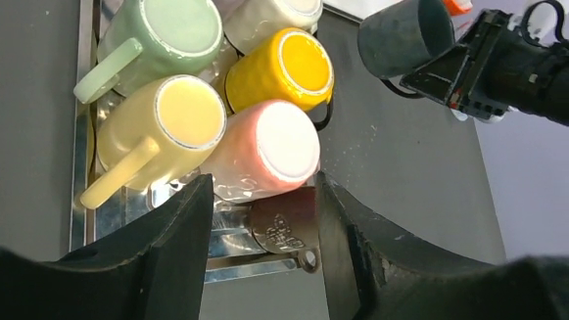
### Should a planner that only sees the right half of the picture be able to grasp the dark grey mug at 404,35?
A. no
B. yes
B

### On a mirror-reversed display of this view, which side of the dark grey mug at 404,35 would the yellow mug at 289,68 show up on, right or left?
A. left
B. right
B

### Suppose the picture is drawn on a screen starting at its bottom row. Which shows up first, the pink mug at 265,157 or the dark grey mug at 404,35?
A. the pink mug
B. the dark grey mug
A

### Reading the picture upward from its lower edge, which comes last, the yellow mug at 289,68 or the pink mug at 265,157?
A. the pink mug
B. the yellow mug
B

